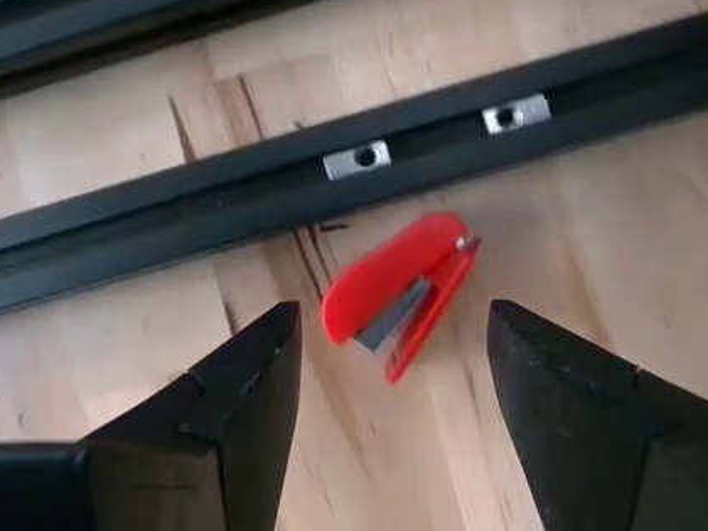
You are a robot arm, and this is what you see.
**Question:** How much approach distance remains between the fingertips and the small red staple remover, in mm? A rough figure will do.
**Answer:** 14 mm

